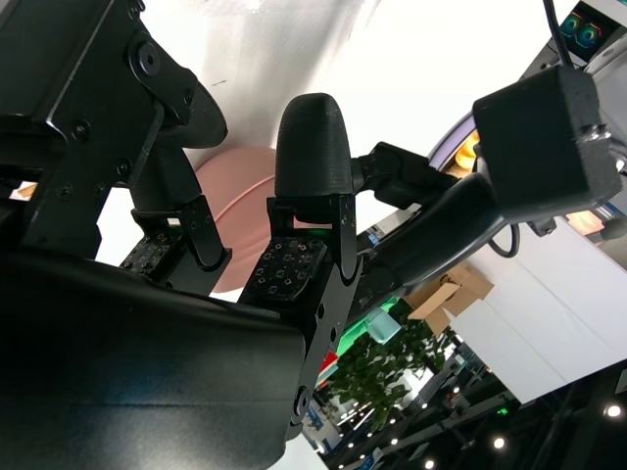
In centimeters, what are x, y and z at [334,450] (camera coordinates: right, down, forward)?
(19.3, 226.4, 406.6)

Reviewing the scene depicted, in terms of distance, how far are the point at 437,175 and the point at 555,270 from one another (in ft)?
6.414

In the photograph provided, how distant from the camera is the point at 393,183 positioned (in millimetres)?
252

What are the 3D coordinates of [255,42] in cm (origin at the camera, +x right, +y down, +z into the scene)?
(-4.0, -12.7, 25.0)

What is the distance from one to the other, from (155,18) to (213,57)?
46 millimetres

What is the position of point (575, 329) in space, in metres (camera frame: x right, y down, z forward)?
(1.252, 0.445, 1.846)

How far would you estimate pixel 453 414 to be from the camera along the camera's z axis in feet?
13.216

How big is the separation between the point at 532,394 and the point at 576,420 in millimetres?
1684

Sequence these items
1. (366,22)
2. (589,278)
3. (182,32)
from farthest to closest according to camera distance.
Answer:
(589,278), (366,22), (182,32)

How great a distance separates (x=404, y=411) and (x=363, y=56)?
4.438 meters

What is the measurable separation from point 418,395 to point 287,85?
4.393 meters

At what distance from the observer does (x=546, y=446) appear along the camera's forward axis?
3145 millimetres

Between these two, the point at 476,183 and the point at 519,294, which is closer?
the point at 476,183

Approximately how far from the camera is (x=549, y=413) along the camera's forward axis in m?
3.440

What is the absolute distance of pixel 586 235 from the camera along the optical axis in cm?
195.8

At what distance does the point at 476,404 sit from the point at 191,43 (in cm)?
450.6

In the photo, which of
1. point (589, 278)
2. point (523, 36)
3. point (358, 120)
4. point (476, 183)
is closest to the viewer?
point (476, 183)

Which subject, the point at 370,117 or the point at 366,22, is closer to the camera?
the point at 366,22

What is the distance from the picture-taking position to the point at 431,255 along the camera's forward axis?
0.803 ft

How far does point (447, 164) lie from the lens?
0.715 meters

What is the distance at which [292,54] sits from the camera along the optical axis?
0.929ft

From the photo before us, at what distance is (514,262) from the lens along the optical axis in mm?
1989

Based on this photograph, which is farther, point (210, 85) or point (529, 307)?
point (529, 307)
